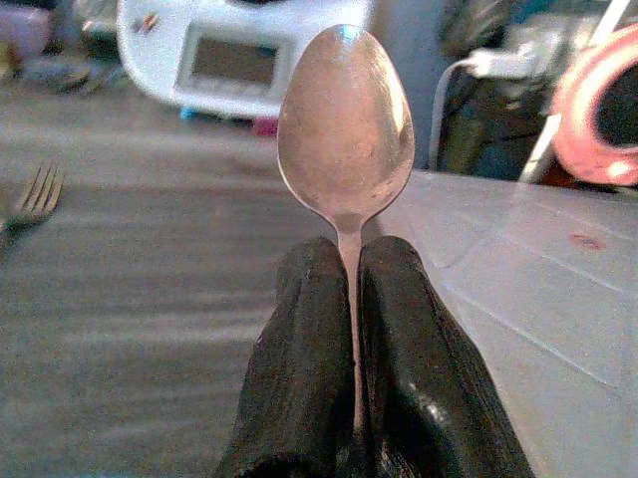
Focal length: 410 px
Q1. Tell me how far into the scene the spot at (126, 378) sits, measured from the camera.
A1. Estimated at 0.156 m.

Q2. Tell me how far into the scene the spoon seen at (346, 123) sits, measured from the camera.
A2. Estimated at 0.120 m.

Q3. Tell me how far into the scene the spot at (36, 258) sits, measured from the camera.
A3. Estimated at 0.213 m.

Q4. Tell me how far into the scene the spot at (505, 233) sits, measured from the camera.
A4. Estimated at 0.323 m.

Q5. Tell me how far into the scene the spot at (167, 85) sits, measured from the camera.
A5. Estimated at 0.438 m.

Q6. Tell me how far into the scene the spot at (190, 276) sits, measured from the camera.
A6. Estimated at 0.216 m.

